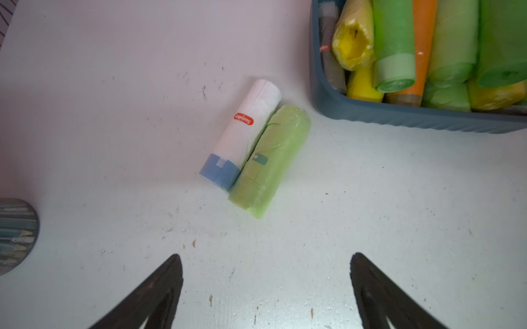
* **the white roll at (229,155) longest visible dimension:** 14 cm.
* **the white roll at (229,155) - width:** 4 cm.
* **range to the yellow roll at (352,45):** 24 cm.
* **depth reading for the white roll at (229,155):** 22 cm.
